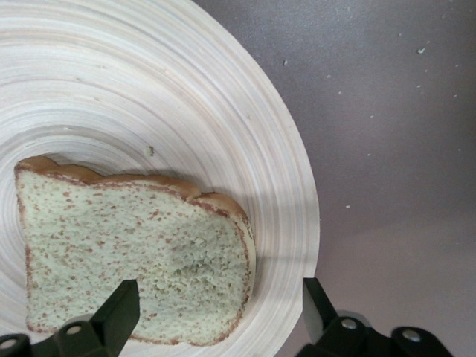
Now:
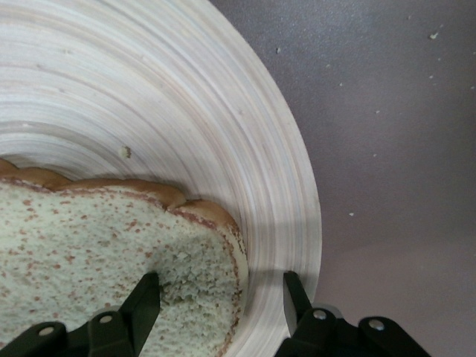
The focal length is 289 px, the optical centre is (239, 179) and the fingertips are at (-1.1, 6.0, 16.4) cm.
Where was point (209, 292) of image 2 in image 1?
[222, 273]
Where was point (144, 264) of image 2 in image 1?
[164, 249]
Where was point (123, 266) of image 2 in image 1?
[145, 251]
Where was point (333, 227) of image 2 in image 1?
[331, 218]
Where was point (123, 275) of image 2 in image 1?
[145, 259]
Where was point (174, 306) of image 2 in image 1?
[191, 287]
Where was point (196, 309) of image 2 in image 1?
[211, 289]
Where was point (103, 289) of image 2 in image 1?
[128, 271]
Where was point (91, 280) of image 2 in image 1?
[118, 263]
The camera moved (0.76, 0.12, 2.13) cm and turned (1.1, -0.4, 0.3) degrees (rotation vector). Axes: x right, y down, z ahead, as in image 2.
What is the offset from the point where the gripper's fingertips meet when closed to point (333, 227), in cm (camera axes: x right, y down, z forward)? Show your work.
In image 1: (331, 218)
Lens distortion: small
With the camera's turn undone = (331, 218) rotated by (-1.1, 0.4, -0.3) degrees = (334, 223)
Shift in y = 223 - 227 = -4 px, too small to triangulate
Estimated depth: about 18.5 cm
Right of the camera = (x - centre x) * depth / focal length = (333 - 239) * 18.5 / 289 = 6.0 cm
Down from the camera = (y - centre y) * depth / focal length = (227 - 179) * 18.5 / 289 = 3.1 cm
Offset = (right, down, depth) - fingertips = (6.0, 3.1, 18.5) - (-1.1, 6.0, 16.4) = (7.1, -2.9, 2.1) cm
Between the fingers? no
